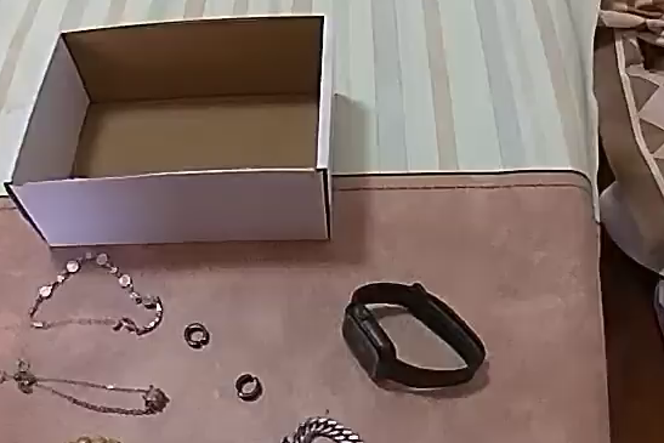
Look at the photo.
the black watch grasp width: 7.1 centimeters
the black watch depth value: 38.3 centimeters
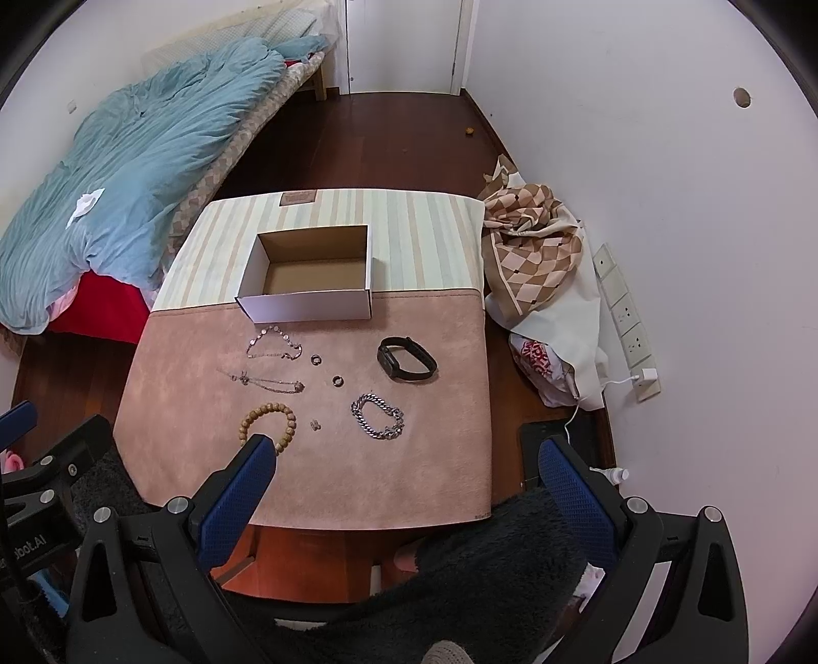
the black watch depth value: 38.3 centimeters
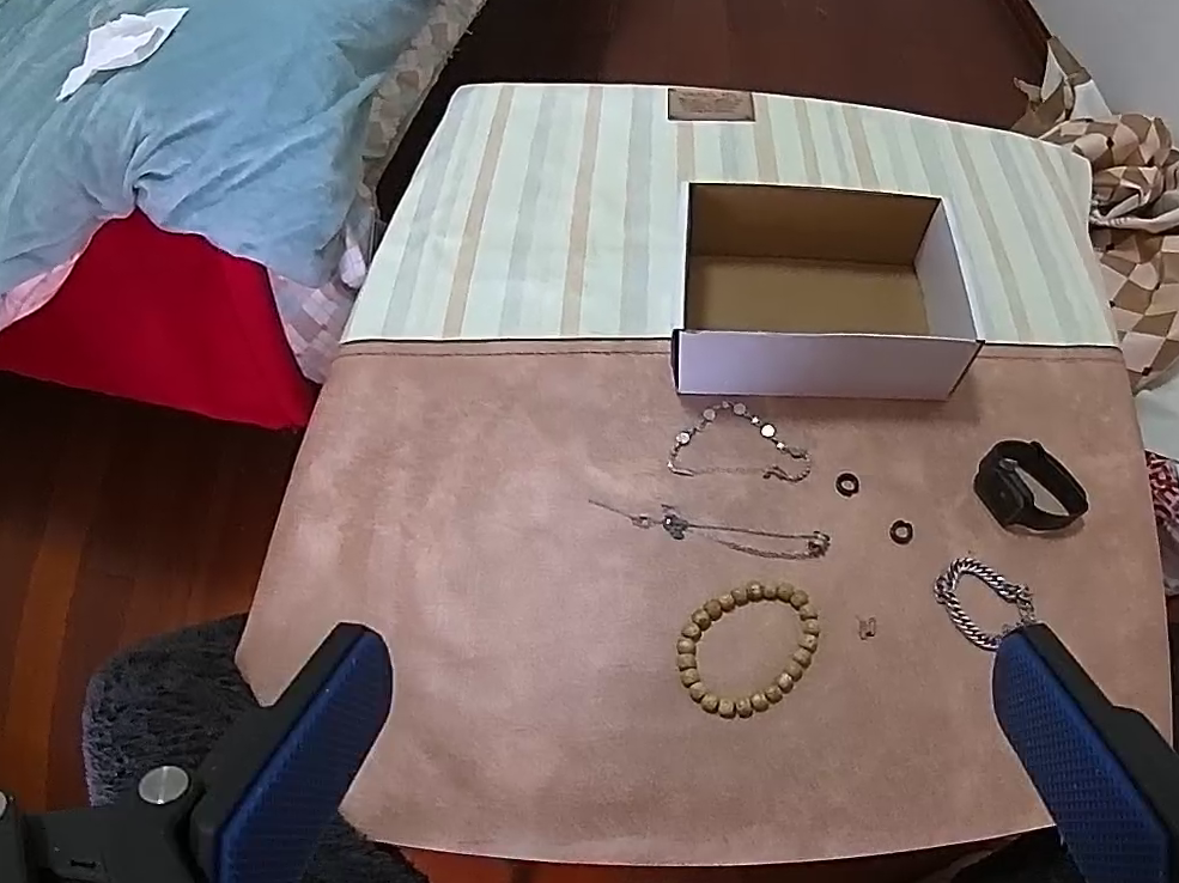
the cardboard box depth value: 50.4 centimeters
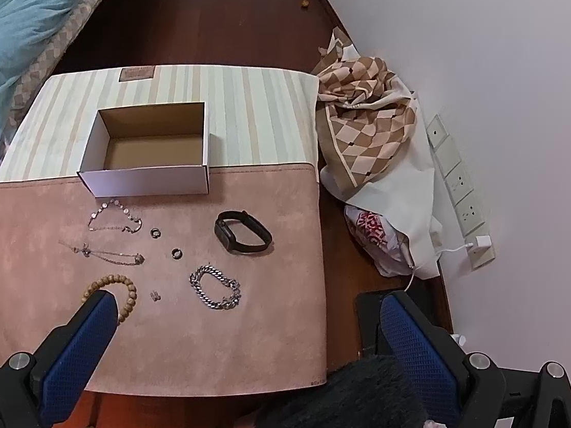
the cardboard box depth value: 48.9 centimeters
